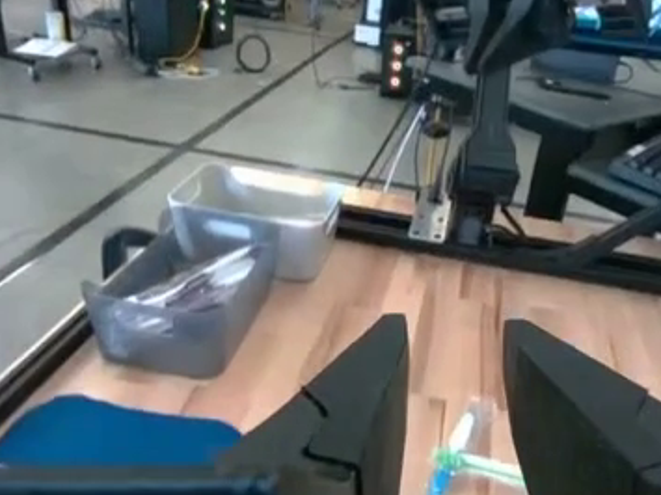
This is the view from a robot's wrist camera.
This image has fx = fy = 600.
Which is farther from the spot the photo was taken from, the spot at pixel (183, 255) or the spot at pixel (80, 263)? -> The spot at pixel (80, 263).
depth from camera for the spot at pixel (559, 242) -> 70.8cm.
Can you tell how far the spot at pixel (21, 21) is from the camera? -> 367.0cm.
